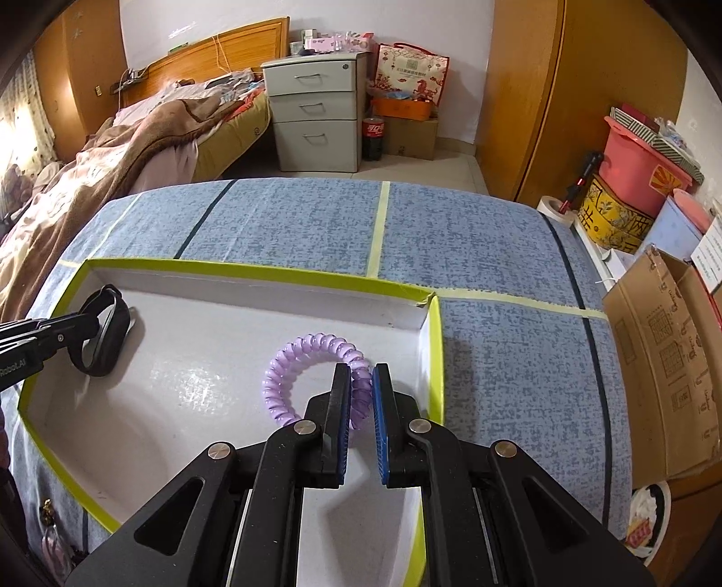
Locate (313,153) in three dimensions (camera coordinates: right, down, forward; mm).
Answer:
(-211, -690, 1135)

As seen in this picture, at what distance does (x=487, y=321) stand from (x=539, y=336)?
0.037 meters

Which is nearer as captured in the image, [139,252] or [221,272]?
[221,272]

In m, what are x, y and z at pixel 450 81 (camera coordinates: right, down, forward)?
(0.486, -1.181, 1.068)

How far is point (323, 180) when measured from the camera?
0.234 m

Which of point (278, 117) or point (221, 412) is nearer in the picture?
point (221, 412)

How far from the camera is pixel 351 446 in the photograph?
0.368 ft

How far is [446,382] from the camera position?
13.1 cm

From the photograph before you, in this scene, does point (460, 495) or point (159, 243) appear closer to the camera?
point (460, 495)

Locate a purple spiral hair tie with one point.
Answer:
(312, 348)

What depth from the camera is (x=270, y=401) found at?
0.120m

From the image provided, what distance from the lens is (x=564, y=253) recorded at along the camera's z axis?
184 mm

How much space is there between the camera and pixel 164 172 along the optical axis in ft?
1.767

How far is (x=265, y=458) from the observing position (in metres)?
0.059

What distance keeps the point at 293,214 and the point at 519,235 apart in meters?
0.182

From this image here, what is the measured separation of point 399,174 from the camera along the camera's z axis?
1.203 meters

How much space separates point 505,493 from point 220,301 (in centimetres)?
16.5

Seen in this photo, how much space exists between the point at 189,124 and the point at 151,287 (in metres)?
0.946
